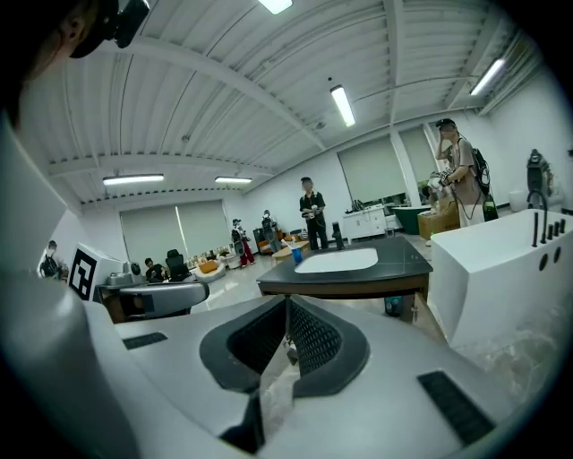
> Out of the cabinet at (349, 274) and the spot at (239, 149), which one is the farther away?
the spot at (239, 149)
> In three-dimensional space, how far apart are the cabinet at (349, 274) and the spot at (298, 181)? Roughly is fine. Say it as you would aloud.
four hundred twenty-three centimetres
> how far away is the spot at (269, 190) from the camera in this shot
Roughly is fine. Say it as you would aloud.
five hundred centimetres
